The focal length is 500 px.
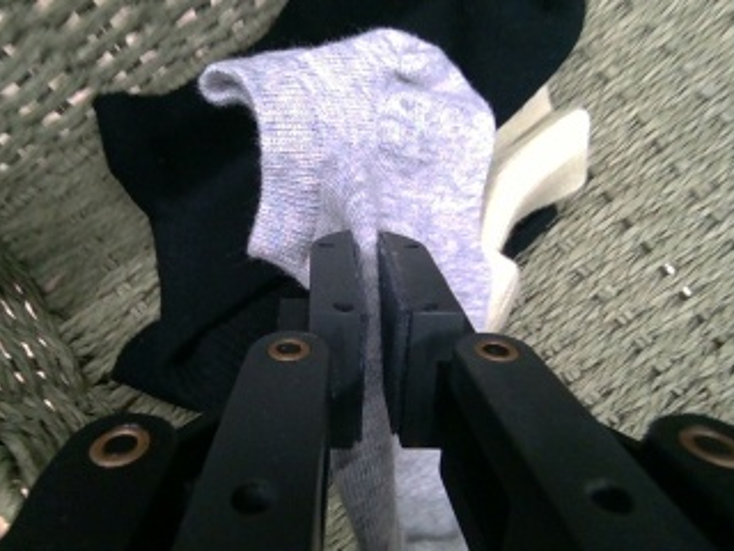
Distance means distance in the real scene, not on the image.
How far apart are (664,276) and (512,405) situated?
142 millimetres

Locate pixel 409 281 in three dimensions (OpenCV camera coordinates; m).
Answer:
(0.008, 0.001, 0.094)

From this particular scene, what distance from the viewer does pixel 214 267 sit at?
15.0cm

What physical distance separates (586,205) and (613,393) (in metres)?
0.065

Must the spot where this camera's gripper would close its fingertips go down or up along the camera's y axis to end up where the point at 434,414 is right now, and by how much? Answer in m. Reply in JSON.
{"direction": "down", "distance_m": 0.022}

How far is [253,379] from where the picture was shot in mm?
68

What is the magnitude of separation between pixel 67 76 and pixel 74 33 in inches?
0.62

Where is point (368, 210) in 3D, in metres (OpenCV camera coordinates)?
(0.000, -0.016, 0.121)

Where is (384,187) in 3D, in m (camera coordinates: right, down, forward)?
(0.004, -0.022, 0.127)

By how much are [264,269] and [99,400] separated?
0.254 feet

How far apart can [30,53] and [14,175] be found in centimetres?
5.2

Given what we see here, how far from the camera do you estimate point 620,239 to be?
179mm

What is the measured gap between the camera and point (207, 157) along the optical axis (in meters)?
0.160

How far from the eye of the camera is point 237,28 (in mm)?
167

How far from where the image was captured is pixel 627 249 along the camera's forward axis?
0.586ft

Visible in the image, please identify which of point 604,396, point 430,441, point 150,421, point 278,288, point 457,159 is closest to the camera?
point 150,421

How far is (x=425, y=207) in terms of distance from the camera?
128 mm

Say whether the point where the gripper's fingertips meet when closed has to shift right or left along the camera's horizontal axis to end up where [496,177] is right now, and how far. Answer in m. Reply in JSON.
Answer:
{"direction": "right", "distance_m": 0.036}

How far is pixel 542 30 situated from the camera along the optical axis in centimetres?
14.4

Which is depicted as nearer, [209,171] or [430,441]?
[430,441]

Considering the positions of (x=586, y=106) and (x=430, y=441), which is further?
(x=586, y=106)

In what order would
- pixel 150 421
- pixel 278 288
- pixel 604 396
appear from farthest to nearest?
pixel 604 396, pixel 278 288, pixel 150 421

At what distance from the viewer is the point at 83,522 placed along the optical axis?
0.048 m

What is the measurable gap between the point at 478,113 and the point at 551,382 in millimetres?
80

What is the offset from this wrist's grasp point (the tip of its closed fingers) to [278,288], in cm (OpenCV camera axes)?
(-2.9, 0.2, 3.8)

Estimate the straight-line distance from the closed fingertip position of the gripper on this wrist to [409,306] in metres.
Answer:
0.028

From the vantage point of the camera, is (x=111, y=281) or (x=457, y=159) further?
(x=111, y=281)
